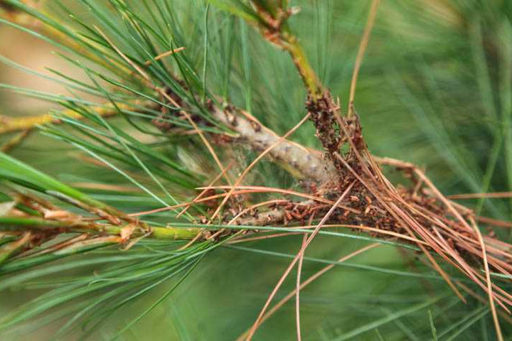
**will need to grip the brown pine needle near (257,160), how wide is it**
approx. 1 millimeter

